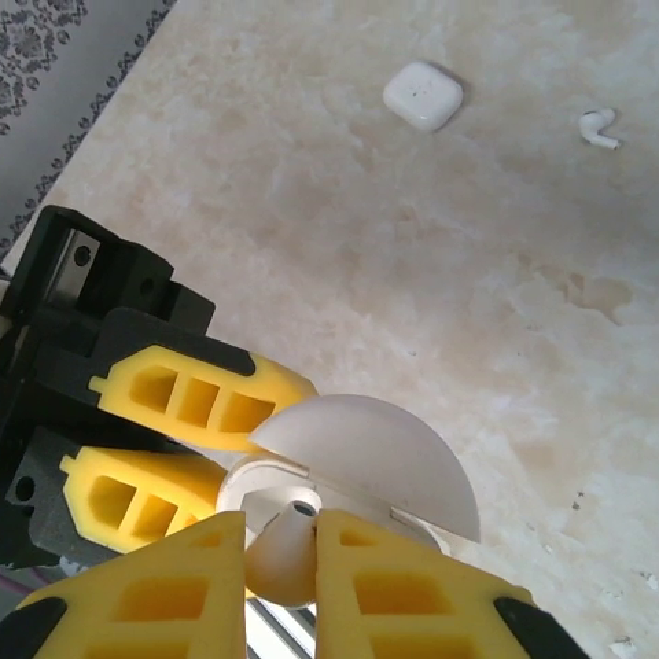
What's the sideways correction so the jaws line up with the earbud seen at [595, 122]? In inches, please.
8.8 in to the right
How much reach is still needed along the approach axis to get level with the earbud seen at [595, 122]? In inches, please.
approx. 13.1 in
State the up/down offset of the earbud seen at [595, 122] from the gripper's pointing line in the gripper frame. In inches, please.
1.7 in up
